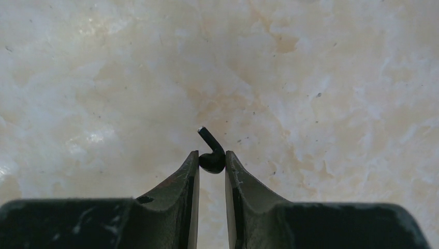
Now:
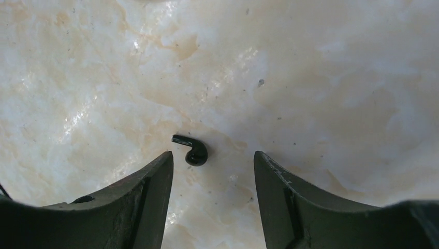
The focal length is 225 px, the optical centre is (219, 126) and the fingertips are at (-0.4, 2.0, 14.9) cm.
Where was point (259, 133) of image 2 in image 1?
[301, 128]
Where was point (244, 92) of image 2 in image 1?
[306, 97]
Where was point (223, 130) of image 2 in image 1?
[280, 118]
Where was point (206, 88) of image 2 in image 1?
[285, 83]
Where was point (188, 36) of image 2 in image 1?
[292, 36]
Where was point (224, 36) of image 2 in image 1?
[314, 51]
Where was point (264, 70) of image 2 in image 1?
[324, 87]
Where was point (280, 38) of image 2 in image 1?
[341, 72]
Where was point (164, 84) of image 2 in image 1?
[254, 64]
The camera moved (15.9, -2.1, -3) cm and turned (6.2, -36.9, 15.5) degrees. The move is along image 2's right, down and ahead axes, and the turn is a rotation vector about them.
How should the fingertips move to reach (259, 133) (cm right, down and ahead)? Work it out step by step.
Match in image 1: (301, 128)
Lens distortion: small
Corrected for the turn = (301, 128) rotated by (-6.2, 36.9, -15.5) degrees = (561, 96)
Disparity in x = 561 - 259 = 302 px
Pixels from centre = 561 - 219 = 342 px
Depth = (focal length × move right - pixels from centre × move ahead) / disparity = (225 × 15.9 - 342 × (-3)) / 302 = (3577.5 - (-1026)) / 302 = 4603.5 / 302 = 15.2 cm
Right of the camera = (x - centre x) × depth / focal length = (259 - 219) × 15.2 / 225 = 2.7 cm
Down from the camera = (y - centre y) × depth / focal length = (133 - 126) × 15.2 / 225 = 0.5 cm
From the fingertips = (right, down, depth) - fingertips = (2.7, 0.5, 15.2) - (-0.4, 2.0, 14.9) = (3.1, -1.5, 0.3) cm
Between the fingers? maybe
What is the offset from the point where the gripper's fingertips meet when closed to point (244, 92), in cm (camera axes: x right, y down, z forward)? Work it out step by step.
Match in image 1: (306, 97)
Lens distortion: small
Corrected for the turn = (306, 97) rotated by (-6.2, 36.9, -15.5) degrees = (549, 44)
Disparity in x = 549 - 244 = 305 px
Pixels from centre = 549 - 219 = 330 px
Depth = (focal length × move right - pixels from centre × move ahead) / disparity = (225 × 15.9 - 330 × (-3)) / 305 = (3577.5 - (-990)) / 305 = 4567.5 / 305 = 15.0 cm
Right of the camera = (x - centre x) × depth / focal length = (244 - 219) × 15.0 / 225 = 1.7 cm
Down from the camera = (y - centre y) × depth / focal length = (92 - 126) × 15.0 / 225 = -2.3 cm
From the fingertips = (right, down, depth) - fingertips = (1.7, -2.3, 15.0) - (-0.4, 2.0, 14.9) = (2.1, -4.3, 0.1) cm
Between the fingers? no
